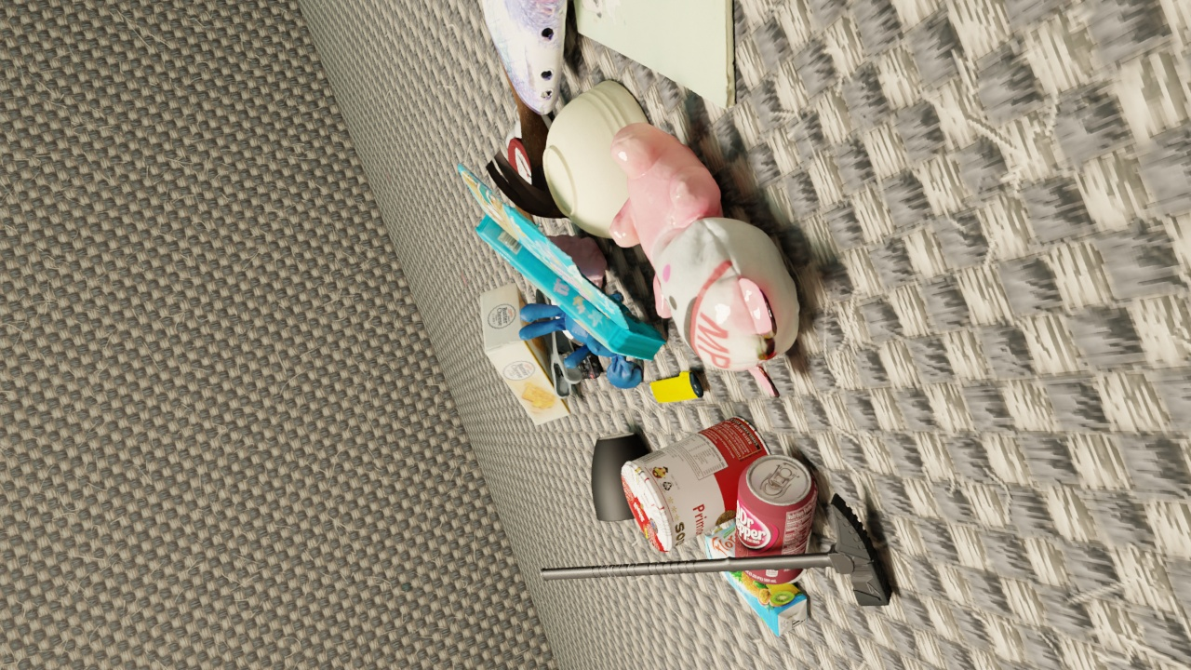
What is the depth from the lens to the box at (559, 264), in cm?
86.7
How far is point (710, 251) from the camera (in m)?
0.60
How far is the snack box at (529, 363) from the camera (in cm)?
122.5
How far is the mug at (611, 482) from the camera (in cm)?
110.0
